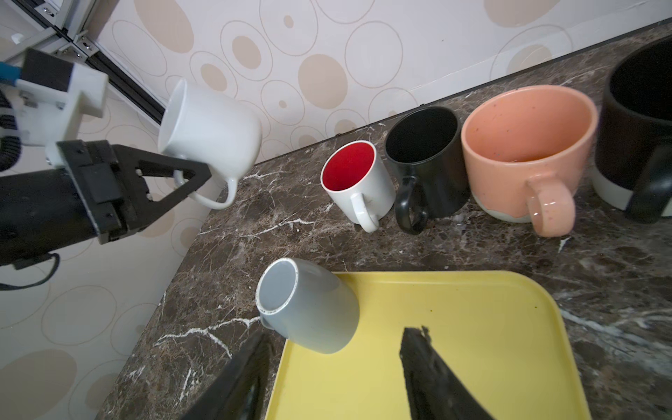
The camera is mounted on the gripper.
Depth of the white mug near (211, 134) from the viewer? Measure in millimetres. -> 238 millimetres
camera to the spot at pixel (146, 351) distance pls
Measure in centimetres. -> 45.4 centimetres
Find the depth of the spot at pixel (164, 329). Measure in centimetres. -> 46.4 centimetres
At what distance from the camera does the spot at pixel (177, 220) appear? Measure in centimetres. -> 64.0 centimetres
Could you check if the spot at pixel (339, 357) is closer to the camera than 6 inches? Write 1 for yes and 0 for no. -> 0
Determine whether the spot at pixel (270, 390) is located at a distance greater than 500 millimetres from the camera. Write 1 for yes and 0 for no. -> 0
